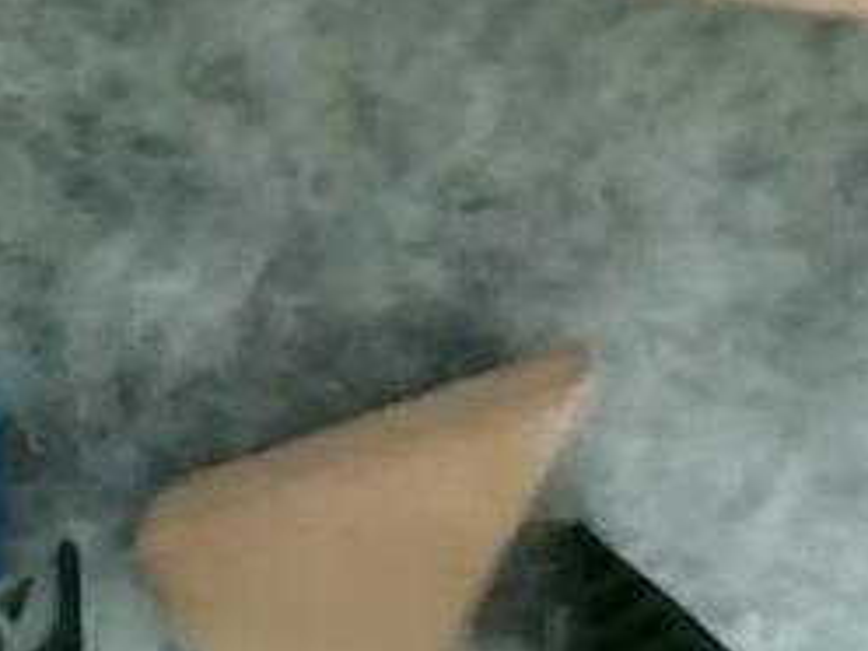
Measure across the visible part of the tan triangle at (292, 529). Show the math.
Actual size ≈ 2.3 cm
Edge pixels: (186, 476), (467, 618)
Size in the image = √((467 - 186)² + (618 - 476)²) = 315 px
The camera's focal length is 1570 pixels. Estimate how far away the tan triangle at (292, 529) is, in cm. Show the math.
Depth = focal length × actual size / size in the image = 1570 × 2.3 / 315 = 11.5 cm
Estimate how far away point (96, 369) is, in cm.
11.4
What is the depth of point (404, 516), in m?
0.11
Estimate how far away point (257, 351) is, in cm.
11.2
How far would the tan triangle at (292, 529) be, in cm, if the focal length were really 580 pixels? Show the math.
Depth = focal length × actual size / size in the image = 580 × 2.3 / 315 = 4.2 cm
